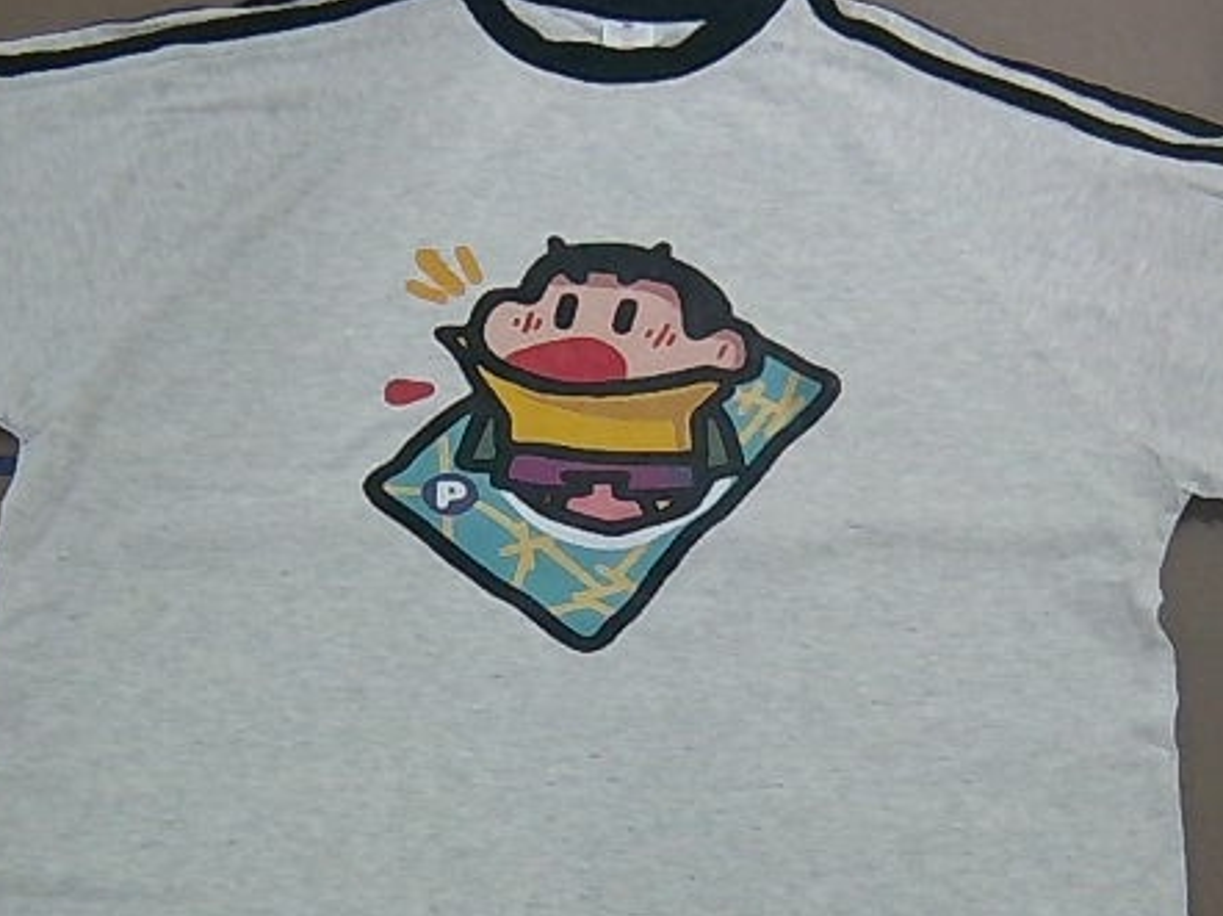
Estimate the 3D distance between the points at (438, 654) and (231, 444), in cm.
14.5
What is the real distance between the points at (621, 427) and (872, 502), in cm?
12.2
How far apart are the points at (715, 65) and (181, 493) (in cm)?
34.6
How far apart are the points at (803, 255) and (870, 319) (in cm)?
4.6
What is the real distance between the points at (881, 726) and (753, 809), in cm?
7.0
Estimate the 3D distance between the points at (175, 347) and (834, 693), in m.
0.351
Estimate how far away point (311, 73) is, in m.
0.972
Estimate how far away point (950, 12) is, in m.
0.989
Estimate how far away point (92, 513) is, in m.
0.885
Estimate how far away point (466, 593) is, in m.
0.867
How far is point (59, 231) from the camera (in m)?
0.938
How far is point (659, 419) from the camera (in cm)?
90.5
